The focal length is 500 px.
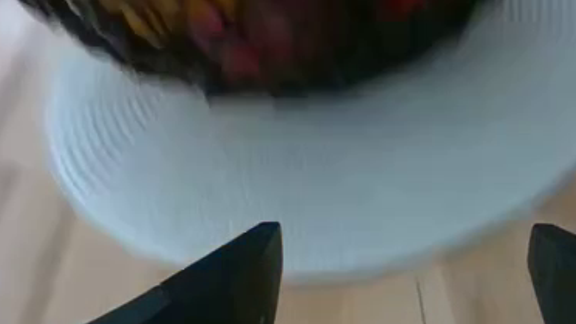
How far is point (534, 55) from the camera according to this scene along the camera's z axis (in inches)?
9.47

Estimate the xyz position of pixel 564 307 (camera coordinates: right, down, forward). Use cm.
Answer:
(5.0, 2.7, 8.5)

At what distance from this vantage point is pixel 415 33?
0.23 meters

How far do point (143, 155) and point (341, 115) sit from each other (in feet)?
0.34

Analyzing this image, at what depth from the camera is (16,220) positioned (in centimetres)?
27.6

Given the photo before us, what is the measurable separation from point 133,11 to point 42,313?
5.39 inches

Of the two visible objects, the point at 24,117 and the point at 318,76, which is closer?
the point at 318,76

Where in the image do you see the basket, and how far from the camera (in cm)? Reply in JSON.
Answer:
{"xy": [281, 13], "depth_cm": 20.4}

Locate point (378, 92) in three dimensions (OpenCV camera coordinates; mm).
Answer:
(47, -36, 255)

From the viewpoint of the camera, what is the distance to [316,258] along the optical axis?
0.692 feet

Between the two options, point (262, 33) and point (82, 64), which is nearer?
point (262, 33)

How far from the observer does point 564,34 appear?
242 millimetres

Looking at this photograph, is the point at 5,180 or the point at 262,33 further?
the point at 5,180

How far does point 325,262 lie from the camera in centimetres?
20.9

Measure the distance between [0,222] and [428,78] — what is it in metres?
0.23

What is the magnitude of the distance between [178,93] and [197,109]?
0.063ft

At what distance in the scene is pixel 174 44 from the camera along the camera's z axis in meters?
0.22

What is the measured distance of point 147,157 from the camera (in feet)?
0.89
